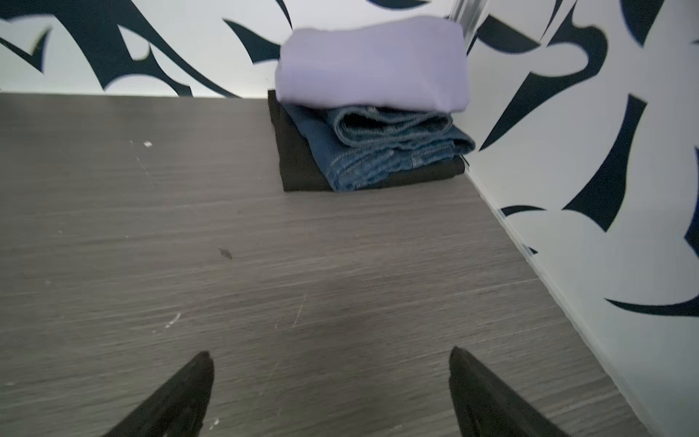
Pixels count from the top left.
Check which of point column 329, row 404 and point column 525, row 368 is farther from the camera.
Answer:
Point column 525, row 368
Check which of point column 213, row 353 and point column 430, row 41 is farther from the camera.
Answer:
Point column 430, row 41
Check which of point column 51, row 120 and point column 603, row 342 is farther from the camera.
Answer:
Point column 51, row 120
